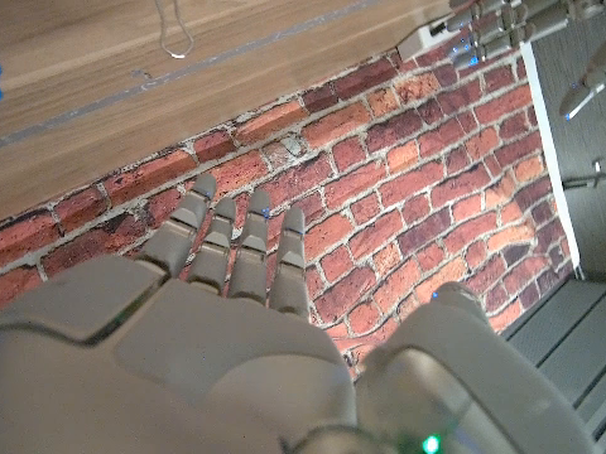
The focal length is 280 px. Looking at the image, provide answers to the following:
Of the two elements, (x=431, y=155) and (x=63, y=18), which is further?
(x=431, y=155)

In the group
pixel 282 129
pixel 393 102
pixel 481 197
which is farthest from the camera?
pixel 481 197

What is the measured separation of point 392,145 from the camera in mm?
747

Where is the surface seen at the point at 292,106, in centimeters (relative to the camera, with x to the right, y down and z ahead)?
(-2.9, -25.3, 64.8)

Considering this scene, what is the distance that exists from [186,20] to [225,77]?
153mm

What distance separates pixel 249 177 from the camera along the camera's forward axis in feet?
1.94

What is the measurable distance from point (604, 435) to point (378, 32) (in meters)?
1.74

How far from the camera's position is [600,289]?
1876 millimetres

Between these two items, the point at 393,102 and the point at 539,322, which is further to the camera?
the point at 539,322

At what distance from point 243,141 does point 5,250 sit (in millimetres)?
475

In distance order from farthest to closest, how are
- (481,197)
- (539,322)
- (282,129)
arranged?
(539,322) > (481,197) > (282,129)

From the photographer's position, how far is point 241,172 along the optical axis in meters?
0.58

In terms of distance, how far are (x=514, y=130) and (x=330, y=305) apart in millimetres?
760

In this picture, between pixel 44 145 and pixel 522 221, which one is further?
pixel 522 221

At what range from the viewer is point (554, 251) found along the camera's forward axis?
985 mm

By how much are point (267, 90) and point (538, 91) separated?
883 mm

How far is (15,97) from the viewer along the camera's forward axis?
0.678ft

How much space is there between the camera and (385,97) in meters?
0.76

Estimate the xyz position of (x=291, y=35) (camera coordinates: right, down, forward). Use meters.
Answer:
(-0.019, -0.239, 0.388)

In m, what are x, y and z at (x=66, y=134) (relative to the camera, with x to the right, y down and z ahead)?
(-0.273, -0.099, 0.296)

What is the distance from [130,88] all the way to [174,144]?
0.27 m

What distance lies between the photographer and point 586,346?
1600 mm

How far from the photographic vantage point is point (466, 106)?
0.86 meters
